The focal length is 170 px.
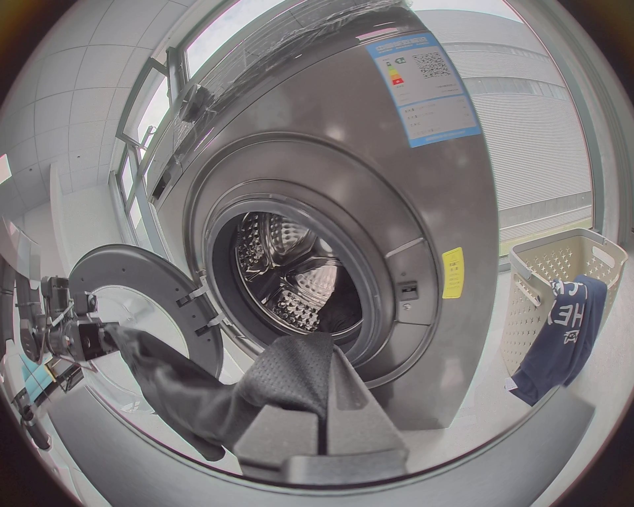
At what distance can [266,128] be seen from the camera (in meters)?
0.15

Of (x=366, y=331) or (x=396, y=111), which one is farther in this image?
(x=366, y=331)

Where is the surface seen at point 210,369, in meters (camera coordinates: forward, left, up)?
(0.316, 0.251, -0.274)

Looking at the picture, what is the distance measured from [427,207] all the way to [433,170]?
0.03 metres

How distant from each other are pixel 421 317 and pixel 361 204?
14.3 cm

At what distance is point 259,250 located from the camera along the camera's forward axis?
58.8 cm

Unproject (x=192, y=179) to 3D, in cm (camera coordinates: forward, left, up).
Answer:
(22.7, 20.2, 11.9)

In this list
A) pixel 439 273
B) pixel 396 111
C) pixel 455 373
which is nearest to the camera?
pixel 396 111

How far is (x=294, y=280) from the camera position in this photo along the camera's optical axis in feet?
2.00

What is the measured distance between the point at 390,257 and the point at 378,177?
3.11 inches

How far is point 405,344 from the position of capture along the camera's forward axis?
0.633ft

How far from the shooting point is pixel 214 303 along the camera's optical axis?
34.6 centimetres

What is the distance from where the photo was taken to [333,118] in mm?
130

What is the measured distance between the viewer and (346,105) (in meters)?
0.12

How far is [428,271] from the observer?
151 millimetres

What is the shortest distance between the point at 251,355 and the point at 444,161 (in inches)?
19.65

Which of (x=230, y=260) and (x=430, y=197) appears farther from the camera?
(x=230, y=260)

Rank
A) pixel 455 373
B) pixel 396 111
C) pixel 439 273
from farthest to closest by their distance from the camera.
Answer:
1. pixel 455 373
2. pixel 439 273
3. pixel 396 111

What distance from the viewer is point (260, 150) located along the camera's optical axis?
171mm

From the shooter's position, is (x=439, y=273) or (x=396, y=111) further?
(x=439, y=273)

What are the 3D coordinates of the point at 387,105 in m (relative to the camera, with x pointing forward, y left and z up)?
(0.109, -0.059, 0.123)

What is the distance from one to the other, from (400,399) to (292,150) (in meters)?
0.42

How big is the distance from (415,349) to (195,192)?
0.40 m
